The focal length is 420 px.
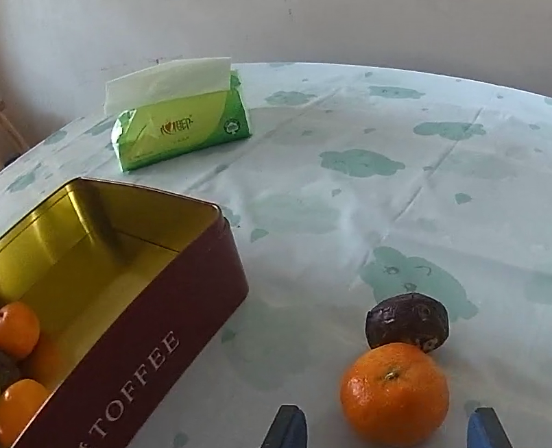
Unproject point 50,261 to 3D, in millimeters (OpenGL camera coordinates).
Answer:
(-181, -19, -300)

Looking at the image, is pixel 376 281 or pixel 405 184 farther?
pixel 405 184

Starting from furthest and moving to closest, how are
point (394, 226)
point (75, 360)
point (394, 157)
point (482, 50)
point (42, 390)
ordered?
1. point (482, 50)
2. point (394, 157)
3. point (394, 226)
4. point (75, 360)
5. point (42, 390)

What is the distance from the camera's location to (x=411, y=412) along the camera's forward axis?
0.127 m

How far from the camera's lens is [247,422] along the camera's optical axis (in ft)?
0.545

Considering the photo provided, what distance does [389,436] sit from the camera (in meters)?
0.131

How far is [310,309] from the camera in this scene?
212 mm

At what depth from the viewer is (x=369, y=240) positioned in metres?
0.247

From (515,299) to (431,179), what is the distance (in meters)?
0.127

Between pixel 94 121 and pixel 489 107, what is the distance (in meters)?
0.575

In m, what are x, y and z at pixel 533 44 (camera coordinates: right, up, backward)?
(0.396, 0.326, -0.567)

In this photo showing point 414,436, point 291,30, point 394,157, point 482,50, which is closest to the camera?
point 414,436

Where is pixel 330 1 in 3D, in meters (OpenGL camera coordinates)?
(0.081, 0.459, -0.774)

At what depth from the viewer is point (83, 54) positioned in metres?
1.454

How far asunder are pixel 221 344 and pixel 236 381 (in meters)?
0.026

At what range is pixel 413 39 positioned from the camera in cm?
70.8

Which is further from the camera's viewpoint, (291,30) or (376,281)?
(291,30)

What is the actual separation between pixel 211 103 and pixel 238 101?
25 mm

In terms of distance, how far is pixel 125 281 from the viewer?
0.265 meters

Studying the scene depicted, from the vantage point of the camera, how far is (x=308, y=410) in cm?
16.5

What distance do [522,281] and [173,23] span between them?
1.160 metres

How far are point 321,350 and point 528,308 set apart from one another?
107mm

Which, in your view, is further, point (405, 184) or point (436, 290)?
point (405, 184)
